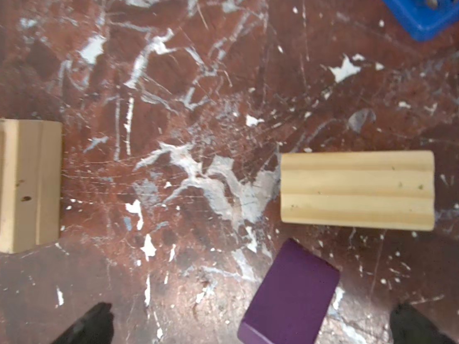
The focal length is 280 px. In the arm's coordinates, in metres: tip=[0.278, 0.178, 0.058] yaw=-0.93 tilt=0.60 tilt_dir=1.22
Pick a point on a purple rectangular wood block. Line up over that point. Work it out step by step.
Purple rectangular wood block: pixel (289, 304)
Spot straight below the gripper: (271, 278)
Error right in the image ≈ 0.008 m
Error up in the image ≈ -0.008 m
Image right, in the arm's axes = (cos(yaw), sin(yaw)) = (cos(-0.93), sin(-0.93)) = (0.598, -0.802)
Image up, in the arm's axes = (-sin(yaw), cos(yaw)) = (0.802, 0.598)
Move = error right × image right + error up × image up = 0.008 × (0.598, -0.802) + (-0.008) × (0.802, 0.598) = (-0.002, -0.011) m
Goal = tip + move = (0.278, 0.178) + (-0.002, -0.011) = (0.276, 0.167) m
Distance to move = √((-0.002)² + (-0.011)²) = 0.011 m
Lined up before the move (within 0.02 m)? 0.011 < 0.02, so yes
